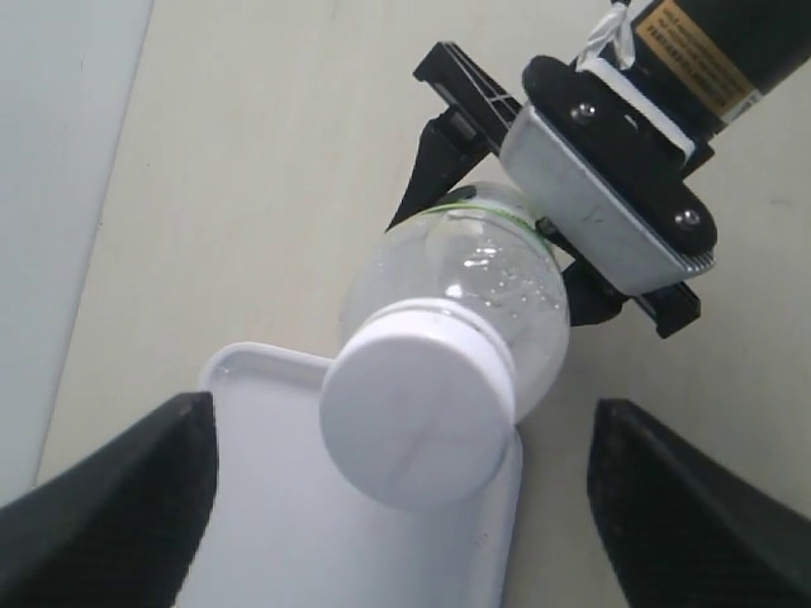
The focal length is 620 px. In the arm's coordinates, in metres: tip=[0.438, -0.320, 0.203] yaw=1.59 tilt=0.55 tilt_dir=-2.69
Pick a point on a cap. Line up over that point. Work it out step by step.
Cap: pixel (418, 395)
Spot straight below the gripper: (415, 440)
Gap right in the picture ≈ 0.001 m
Gap up in the picture ≈ 0.009 m
Picture right, in the arm's axes = (cos(yaw), sin(yaw)) = (cos(1.59), sin(1.59)) = (-0.019, 1.000)
Picture up, in the arm's axes = (-sin(yaw), cos(yaw)) = (-1.000, -0.019)
Move = gap right * picture right + gap up * picture up = 0.001 * (-0.019, 1.000) + 0.009 * (-1.000, -0.019) = (-0.009, 0.001) m
Target = tip + move = (0.438, -0.320) + (-0.009, 0.001) = (0.429, -0.319) m
Distance to move = sqrt((-0.009)^2 + 0.001^2) = 0.009 m
Lined up before the move (within 0.02 m)? 0.009 < 0.02, so yes
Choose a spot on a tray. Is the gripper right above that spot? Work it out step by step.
Tray: pixel (294, 537)
Spot straight below the gripper: (415, 440)
Gap right in the picture ≈ -0.122 m
Gap up in the picture ≈ -0.082 m
Picture right, in the arm's axes = (cos(yaw), sin(yaw)) = (cos(1.59), sin(1.59)) = (-0.019, 1.000)
Picture up, in the arm's axes = (-sin(yaw), cos(yaw)) = (-1.000, -0.019)
Move = gap right * picture right + gap up * picture up = -0.122 * (-0.019, 1.000) + (-0.082) * (-1.000, -0.019) = (0.084, -0.120) m
Target = tip + move = (0.438, -0.320) + (0.084, -0.120) = (0.522, -0.440) m
Distance to move = sqrt(0.084^2 + (-0.120)^2) = 0.146 m
Lined up (within 0.02 m)? 0.146 >= 0.02, so no
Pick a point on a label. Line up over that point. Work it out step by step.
Label: pixel (674, 37)
Spot straight below the gripper: (415, 440)
Gap right in the picture ≈ 0.070 m
Gap up in the picture ≈ 0.130 m
Picture right, in the arm's axes = (cos(yaw), sin(yaw)) = (cos(1.59), sin(1.59)) = (-0.019, 1.000)
Picture up, in the arm's axes = (-sin(yaw), cos(yaw)) = (-1.000, -0.019)
Move = gap right * picture right + gap up * picture up = 0.070 * (-0.019, 1.000) + 0.130 * (-1.000, -0.019) = (-0.131, 0.068) m
Target = tip + move = (0.438, -0.320) + (-0.131, 0.068) = (0.307, -0.252) m
Distance to move = sqrt((-0.131)^2 + 0.068^2) = 0.148 m
Lined up before the move (within 0.02 m)? 0.148 >= 0.02, so no
